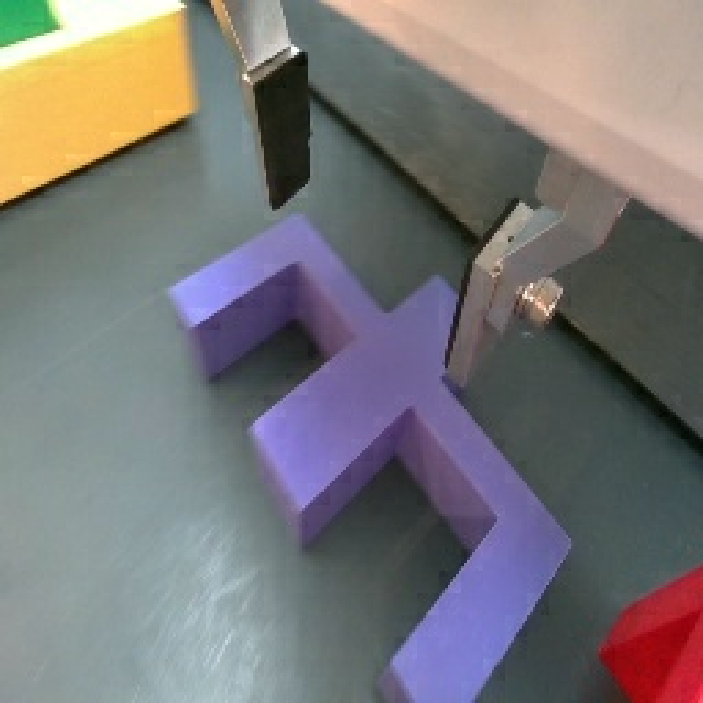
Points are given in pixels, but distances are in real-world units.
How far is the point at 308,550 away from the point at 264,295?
3.29 inches

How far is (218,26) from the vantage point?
356mm

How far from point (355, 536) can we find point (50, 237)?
0.201 meters

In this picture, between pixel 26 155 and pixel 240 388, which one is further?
pixel 26 155

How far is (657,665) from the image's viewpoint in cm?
13.3

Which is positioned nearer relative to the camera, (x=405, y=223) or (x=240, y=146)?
(x=405, y=223)

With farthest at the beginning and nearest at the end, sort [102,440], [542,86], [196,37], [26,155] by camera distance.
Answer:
[196,37] → [26,155] → [102,440] → [542,86]

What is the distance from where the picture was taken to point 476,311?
119 mm

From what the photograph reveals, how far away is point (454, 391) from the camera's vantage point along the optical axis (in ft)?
0.666

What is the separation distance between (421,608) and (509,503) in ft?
0.144

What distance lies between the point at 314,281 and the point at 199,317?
5.0 cm

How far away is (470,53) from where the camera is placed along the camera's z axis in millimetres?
70

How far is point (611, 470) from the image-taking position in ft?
0.624

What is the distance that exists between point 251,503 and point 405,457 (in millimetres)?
65

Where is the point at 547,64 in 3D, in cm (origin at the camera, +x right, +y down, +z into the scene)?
(3.0, -3.2, 6.2)

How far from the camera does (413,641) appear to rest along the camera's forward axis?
4.90 inches

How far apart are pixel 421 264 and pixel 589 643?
0.152 meters

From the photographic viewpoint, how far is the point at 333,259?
0.196 m

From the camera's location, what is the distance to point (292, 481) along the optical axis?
144mm

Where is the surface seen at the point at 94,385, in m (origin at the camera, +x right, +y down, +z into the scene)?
(-0.111, 0.012, 0.189)

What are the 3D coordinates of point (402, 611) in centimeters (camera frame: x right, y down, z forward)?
(2.1, 7.2, 15.6)

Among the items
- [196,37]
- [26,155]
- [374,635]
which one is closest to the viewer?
[374,635]

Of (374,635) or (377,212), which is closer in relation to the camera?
(374,635)
